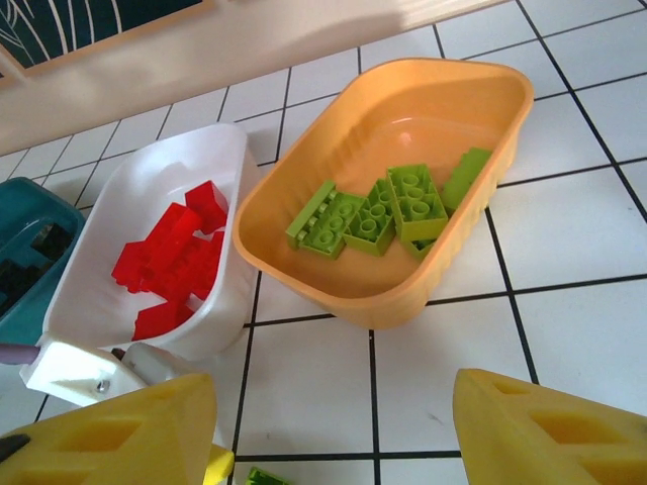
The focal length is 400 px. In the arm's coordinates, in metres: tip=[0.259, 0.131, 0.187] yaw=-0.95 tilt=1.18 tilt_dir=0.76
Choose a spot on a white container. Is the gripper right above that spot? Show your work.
White container: at (93, 310)
Going straight down, the gripper lands: below the picture
Error right in the picture ≈ -0.270 m
Error up in the picture ≈ 0.152 m
Picture right, in the arm's axes = (cos(yaw), sin(yaw)) = (cos(-0.95), sin(-0.95)) = (0.582, -0.813)
Picture up, in the arm's axes = (-sin(yaw), cos(yaw)) = (0.813, 0.582)
Move = error right × picture right + error up × picture up = -0.270 × (0.582, -0.813) + 0.152 × (0.813, 0.582) = (-0.034, 0.308) m
Target = tip + move = (0.259, 0.131) + (-0.034, 0.308) = (0.225, 0.439) m
Distance to move = √((-0.034)² + 0.308²) = 0.310 m
Lined up (within 0.02 m)? 0.310 ≥ 0.02, so no
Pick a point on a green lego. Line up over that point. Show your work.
Green lego: at (463, 176)
Going straight down, the gripper lands: below the picture
Error right in the picture ≈ 0.064 m
Error up in the picture ≈ 0.205 m
Picture right, in the arm's axes = (cos(yaw), sin(yaw)) = (cos(-0.95), sin(-0.95)) = (0.582, -0.813)
Picture up, in the arm's axes = (-sin(yaw), cos(yaw)) = (0.813, 0.582)
Move = error right × picture right + error up × picture up = 0.064 × (0.582, -0.813) + 0.205 × (0.813, 0.582) = (0.204, 0.067) m
Target = tip + move = (0.259, 0.131) + (0.204, 0.067) = (0.463, 0.198) m
Distance to move = √(0.204² + 0.067²) = 0.215 m
Lined up to begin with (within 0.02 m)? 0.215 ≥ 0.02, so no
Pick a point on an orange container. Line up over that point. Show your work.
Orange container: at (409, 111)
Going straight down, the gripper lands: below the picture
Error right in the picture ≈ 0.039 m
Error up in the picture ≈ 0.326 m
Picture right, in the arm's axes = (cos(yaw), sin(yaw)) = (cos(-0.95), sin(-0.95)) = (0.582, -0.813)
Picture up, in the arm's axes = (-sin(yaw), cos(yaw)) = (0.813, 0.582)
Move = error right × picture right + error up × picture up = 0.039 × (0.582, -0.813) + 0.326 × (0.813, 0.582) = (0.288, 0.158) m
Target = tip + move = (0.259, 0.131) + (0.288, 0.158) = (0.547, 0.289) m
Distance to move = √(0.288² + 0.158²) = 0.328 m
Lined up to begin with (within 0.02 m)? 0.328 ≥ 0.02, so no
